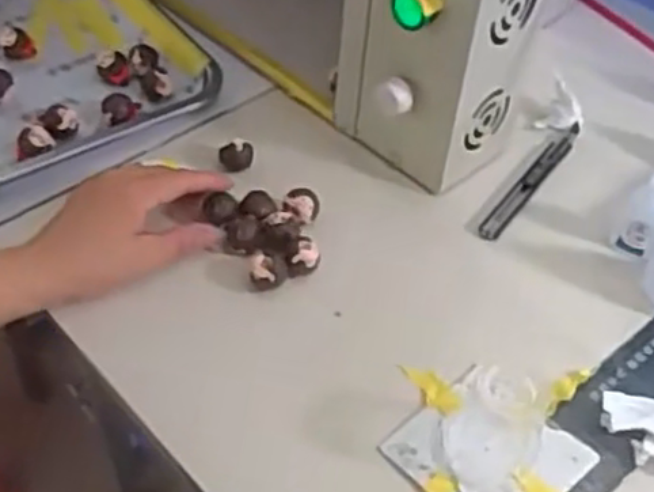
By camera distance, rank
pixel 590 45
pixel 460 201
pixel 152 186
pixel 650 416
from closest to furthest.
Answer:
pixel 650 416
pixel 152 186
pixel 460 201
pixel 590 45

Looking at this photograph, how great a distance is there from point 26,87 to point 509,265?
0.406 metres

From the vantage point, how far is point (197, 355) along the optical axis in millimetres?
553

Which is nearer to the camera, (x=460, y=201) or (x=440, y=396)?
(x=440, y=396)

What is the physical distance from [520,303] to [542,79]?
24.7cm

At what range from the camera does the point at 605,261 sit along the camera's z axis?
2.072 ft

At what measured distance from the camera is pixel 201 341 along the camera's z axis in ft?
1.837

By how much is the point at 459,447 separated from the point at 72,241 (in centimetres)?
26.9

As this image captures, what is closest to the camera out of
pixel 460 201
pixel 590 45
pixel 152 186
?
pixel 152 186

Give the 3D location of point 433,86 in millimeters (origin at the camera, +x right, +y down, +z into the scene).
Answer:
(72, -108, 610)

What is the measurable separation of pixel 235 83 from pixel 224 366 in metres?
0.276

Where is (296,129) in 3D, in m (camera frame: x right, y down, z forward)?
(-0.024, -0.092, 0.709)

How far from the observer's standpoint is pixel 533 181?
66.8cm

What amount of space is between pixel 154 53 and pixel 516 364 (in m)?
0.386

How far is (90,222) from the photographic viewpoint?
564 millimetres

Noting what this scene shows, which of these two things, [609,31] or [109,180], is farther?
[609,31]

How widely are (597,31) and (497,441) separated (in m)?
0.476

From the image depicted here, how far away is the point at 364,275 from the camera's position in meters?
0.606

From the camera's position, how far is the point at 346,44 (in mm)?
652

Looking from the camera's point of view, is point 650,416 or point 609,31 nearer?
point 650,416

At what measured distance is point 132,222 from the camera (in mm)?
570

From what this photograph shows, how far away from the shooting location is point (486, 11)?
556mm

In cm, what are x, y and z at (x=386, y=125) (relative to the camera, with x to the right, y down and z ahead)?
(4.3, -8.7, 65.5)
